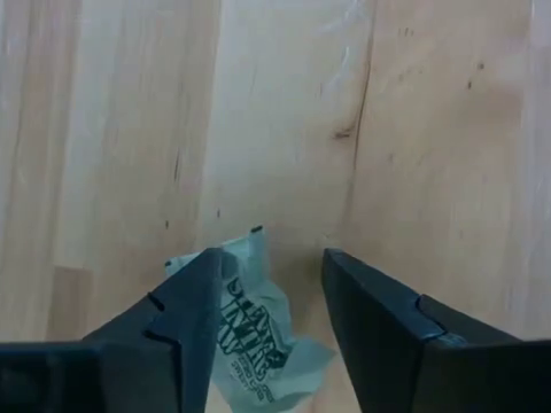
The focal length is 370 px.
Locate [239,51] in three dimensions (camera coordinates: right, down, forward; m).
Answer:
(-0.010, -0.043, 0.104)

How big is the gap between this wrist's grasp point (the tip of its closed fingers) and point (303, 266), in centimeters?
0.8

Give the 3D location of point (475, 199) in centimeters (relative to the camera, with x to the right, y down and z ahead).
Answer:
(5.3, -0.2, 10.4)

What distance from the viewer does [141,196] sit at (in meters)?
0.105

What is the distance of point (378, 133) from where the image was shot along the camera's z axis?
0.103m

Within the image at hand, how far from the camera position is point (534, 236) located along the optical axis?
104 millimetres

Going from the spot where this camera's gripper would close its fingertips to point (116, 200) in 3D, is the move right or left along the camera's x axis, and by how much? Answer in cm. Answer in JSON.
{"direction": "left", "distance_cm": 4.7}

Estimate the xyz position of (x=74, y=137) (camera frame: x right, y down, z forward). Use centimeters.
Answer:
(-5.9, -2.0, 10.5)

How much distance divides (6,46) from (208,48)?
6.2 centimetres

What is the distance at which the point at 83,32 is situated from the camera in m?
0.104

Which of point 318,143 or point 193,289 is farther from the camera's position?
point 318,143

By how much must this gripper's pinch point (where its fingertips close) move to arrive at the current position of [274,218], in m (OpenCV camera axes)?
(-0.002, -0.015, -0.005)

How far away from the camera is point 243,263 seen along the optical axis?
10.2 centimetres

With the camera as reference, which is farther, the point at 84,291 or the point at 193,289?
the point at 84,291

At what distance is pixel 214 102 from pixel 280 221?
0.126 feet

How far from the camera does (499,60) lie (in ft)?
0.342

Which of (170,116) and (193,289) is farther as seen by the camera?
(170,116)

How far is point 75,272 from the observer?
0.344 ft

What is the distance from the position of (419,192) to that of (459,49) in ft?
0.131

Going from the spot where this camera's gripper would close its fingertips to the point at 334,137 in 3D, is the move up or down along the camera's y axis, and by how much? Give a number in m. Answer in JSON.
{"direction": "up", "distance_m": 0.037}

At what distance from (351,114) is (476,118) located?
3.3cm

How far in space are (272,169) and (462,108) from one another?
0.174ft

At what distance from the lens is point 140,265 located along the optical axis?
0.104 metres

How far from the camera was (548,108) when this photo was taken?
0.342 ft

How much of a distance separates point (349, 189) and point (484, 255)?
40mm
